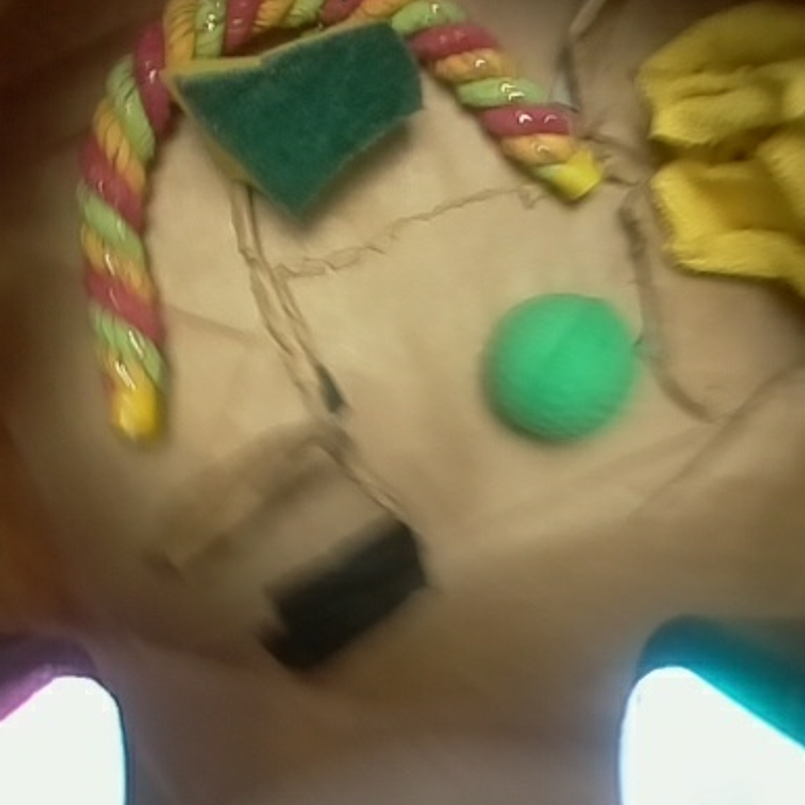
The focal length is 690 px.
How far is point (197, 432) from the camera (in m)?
0.206
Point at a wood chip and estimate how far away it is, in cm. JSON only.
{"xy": [238, 505], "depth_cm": 18.6}
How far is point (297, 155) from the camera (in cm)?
17.3
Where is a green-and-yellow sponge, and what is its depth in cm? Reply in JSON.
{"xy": [305, 115], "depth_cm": 17.0}
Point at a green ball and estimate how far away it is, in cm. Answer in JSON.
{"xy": [559, 366], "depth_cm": 17.7}
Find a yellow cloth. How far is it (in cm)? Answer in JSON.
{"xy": [803, 188], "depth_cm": 16.7}
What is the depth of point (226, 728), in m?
0.215
